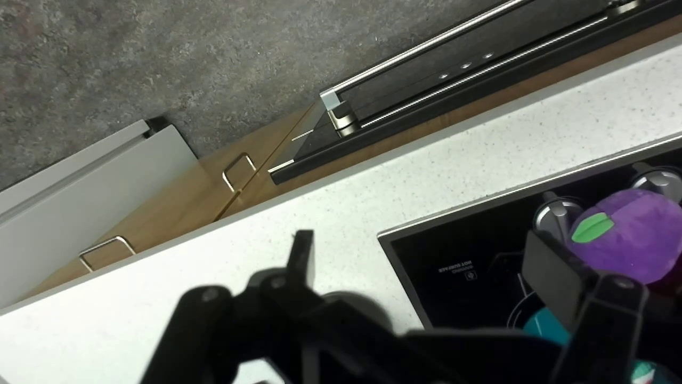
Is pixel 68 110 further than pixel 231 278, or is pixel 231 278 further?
pixel 68 110

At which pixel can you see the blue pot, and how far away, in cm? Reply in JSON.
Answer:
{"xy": [546, 326], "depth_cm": 37.6}

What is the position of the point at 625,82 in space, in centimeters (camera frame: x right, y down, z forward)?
(22.3, -8.7, 30.9)

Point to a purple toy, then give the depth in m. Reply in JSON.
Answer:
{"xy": [628, 234], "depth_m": 0.293}

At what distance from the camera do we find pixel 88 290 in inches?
20.00

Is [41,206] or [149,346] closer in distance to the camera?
[149,346]

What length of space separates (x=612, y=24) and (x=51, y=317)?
785 millimetres

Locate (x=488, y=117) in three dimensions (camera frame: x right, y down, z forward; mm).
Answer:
(129, -66, 346)

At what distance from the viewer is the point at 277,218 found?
41.4 cm

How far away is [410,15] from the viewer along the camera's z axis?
1109 mm

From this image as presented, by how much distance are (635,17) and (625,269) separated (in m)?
0.27

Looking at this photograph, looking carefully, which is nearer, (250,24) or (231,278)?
(231,278)

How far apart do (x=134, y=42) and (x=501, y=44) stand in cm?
122.1

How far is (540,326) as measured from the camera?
0.38 meters

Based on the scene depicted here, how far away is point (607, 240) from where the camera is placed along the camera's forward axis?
299mm

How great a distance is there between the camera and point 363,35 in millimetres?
1156

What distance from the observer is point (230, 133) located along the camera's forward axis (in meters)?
1.38

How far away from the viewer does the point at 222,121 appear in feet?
4.49

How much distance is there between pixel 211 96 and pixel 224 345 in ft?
4.43
